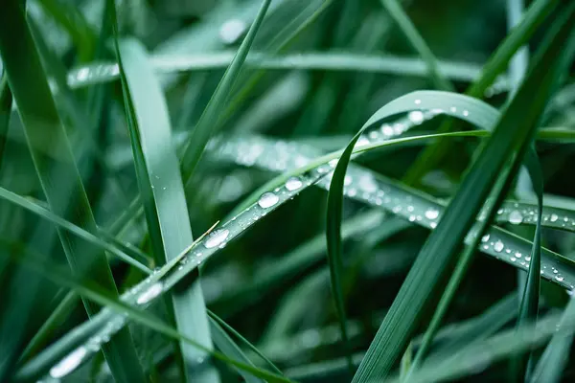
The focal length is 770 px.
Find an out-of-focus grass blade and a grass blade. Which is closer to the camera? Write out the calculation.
Out-of-focus grass blade: pixel (283, 62), depth ≈ 20.9 cm
Grass blade: pixel (161, 191), depth ≈ 14.6 cm
Comparison: 14.6 < 20.9
Answer: grass blade
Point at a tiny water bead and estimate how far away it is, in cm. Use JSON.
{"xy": [68, 363], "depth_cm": 13.2}
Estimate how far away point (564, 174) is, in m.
0.227
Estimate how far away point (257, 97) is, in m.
0.262
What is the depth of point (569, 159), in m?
0.229
